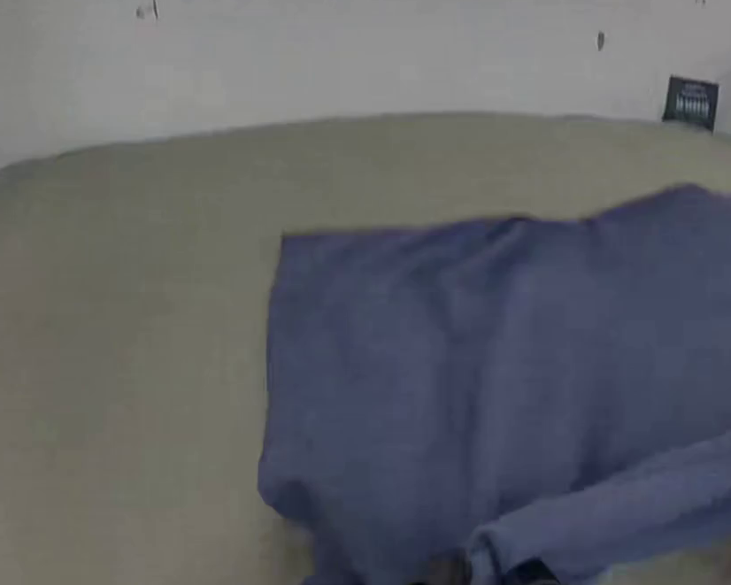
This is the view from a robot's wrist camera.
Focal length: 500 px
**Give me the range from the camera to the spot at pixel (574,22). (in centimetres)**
Depth: 97.2 centimeters.

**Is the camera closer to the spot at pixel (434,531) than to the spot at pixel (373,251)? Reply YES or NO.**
YES

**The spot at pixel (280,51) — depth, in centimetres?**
About 97.0 centimeters from the camera.

